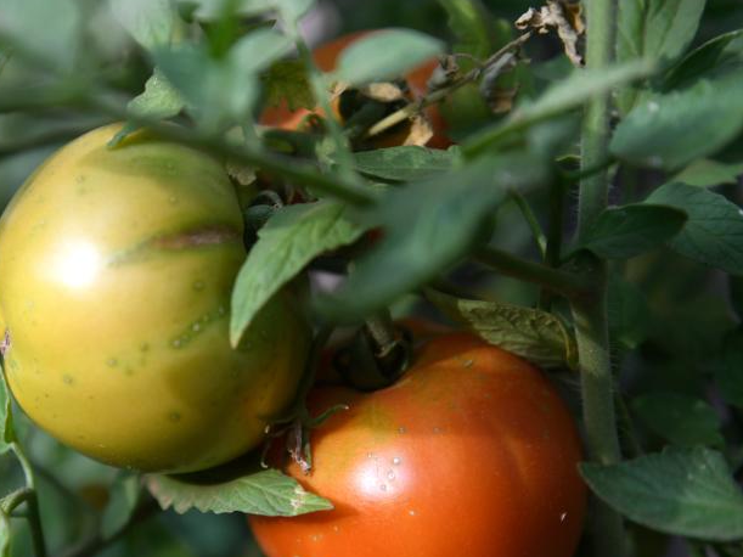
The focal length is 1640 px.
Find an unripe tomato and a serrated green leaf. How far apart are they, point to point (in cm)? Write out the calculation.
Unripe tomato: pixel (135, 308), depth ≈ 31.5 cm
Serrated green leaf: pixel (236, 495), depth ≈ 34.0 cm
Offset in the image plane ≈ 4.3 cm
Depth offset = 34.0 − 31.5 = 2.5 cm
Distance = √(offset in the image plane² + depth offset²) = √(4.3² + 2.5²) = 5.0 cm
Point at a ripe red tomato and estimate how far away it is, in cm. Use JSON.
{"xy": [435, 504], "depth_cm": 33.4}
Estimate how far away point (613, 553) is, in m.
0.362
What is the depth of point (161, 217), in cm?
31.8
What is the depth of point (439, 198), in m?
0.247
